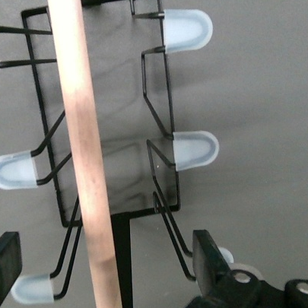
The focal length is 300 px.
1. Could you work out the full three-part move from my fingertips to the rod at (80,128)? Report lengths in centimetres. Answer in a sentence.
Move 0.9 centimetres left, 7.0 centimetres up and 3.3 centimetres back.
